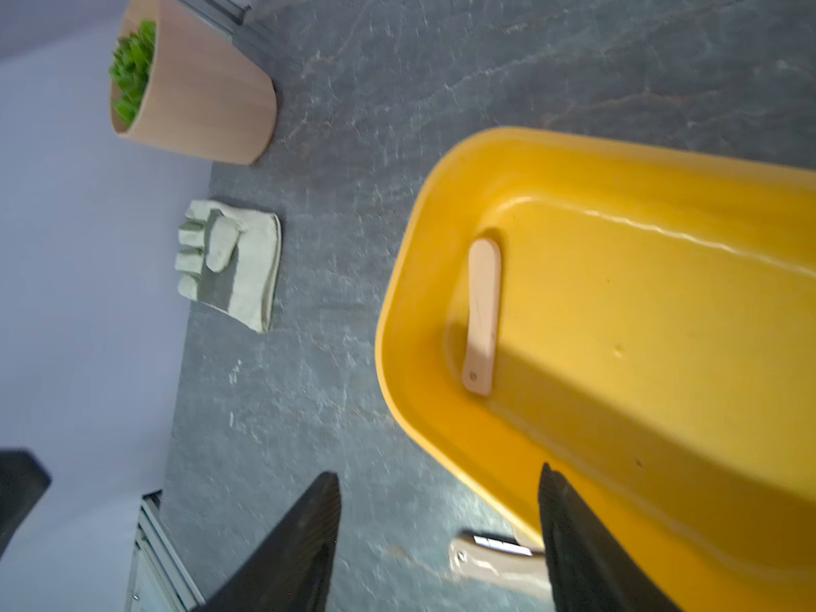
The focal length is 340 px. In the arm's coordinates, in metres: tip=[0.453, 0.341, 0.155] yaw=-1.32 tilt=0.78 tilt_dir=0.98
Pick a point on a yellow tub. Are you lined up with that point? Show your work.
Yellow tub: pixel (710, 360)
Spot straight below the gripper: (559, 408)
Error right in the picture ≈ 0.073 m
Error up in the picture ≈ 0.031 m
Picture right, in the arm's axes = (cos(yaw), sin(yaw)) = (cos(-1.32), sin(-1.32)) = (0.248, -0.969)
Picture up, in the arm's axes = (-sin(yaw), cos(yaw)) = (0.969, 0.248)
Move = error right × picture right + error up × picture up = 0.073 × (0.248, -0.969) + 0.031 × (0.969, 0.248) = (0.048, -0.063) m
New position = tip + move = (0.453, 0.341) + (0.048, -0.063) = (0.501, 0.278) m
Length of the move = √(0.048² + (-0.063)²) = 0.079 m
Lined up (within 0.02 m)? 0.079 ≥ 0.02, so no
